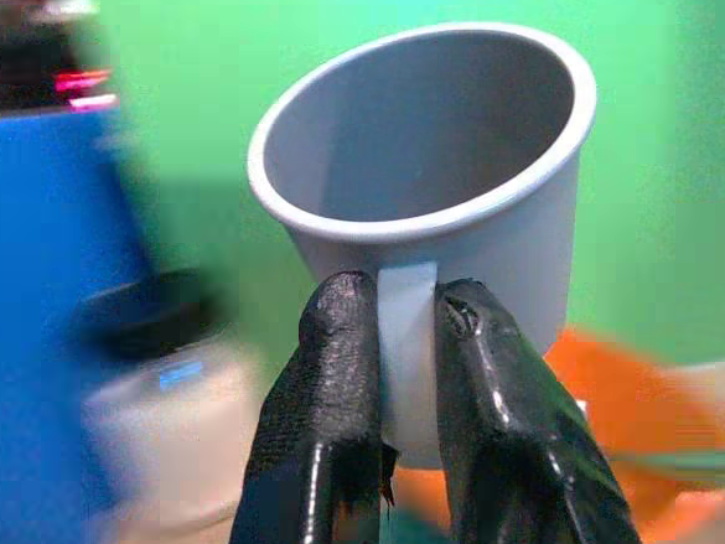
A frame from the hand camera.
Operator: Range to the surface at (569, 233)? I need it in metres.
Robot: about 0.112 meters
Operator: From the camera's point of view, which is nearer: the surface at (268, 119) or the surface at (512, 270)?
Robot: the surface at (512, 270)
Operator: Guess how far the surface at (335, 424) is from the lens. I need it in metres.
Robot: about 0.060 meters
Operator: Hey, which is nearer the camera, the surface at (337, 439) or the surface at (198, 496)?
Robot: the surface at (337, 439)
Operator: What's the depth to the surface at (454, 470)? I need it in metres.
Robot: about 0.071 meters
